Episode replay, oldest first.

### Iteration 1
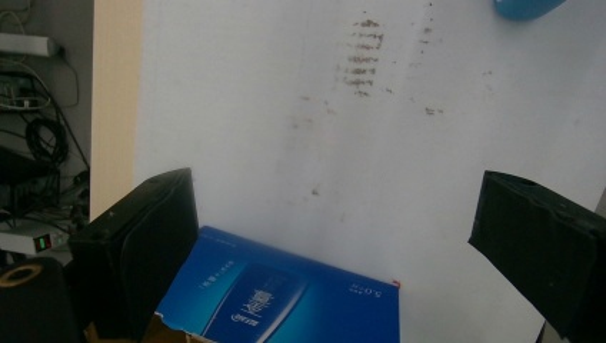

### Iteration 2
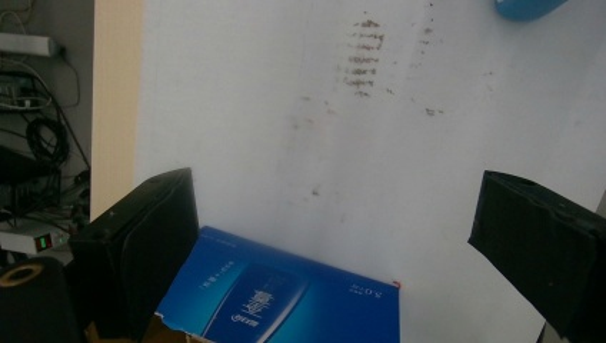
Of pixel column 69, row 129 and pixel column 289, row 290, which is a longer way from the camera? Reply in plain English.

Pixel column 69, row 129 is the farther one.

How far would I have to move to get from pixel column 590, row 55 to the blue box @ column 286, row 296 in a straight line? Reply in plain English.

~0.338 meters

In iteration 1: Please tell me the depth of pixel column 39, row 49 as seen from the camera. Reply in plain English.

1.149 meters.

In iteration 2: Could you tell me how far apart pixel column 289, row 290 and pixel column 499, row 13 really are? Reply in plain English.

~0.317 meters

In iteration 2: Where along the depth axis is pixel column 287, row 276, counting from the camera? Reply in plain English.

Close to 0.319 meters.

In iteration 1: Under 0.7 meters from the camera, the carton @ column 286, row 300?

yes

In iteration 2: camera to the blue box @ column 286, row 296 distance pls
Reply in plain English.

The camera is 0.288 meters from the blue box @ column 286, row 296.

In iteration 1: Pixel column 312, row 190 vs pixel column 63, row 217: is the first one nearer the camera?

yes

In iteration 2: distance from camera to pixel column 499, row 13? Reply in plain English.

I'd estimate 0.272 meters.

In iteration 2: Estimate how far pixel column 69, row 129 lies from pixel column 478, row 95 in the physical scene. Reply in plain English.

Looks like 1.532 meters.

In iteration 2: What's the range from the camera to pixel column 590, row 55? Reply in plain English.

The depth is 0.261 meters.

